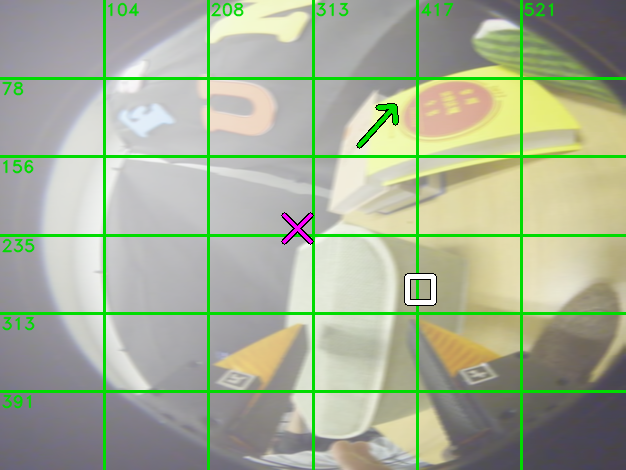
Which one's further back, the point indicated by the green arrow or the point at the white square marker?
The point indicated by the green arrow

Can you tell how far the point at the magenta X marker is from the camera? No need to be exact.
Around 1005 mm

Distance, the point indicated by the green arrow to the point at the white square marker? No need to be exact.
Around 314 mm

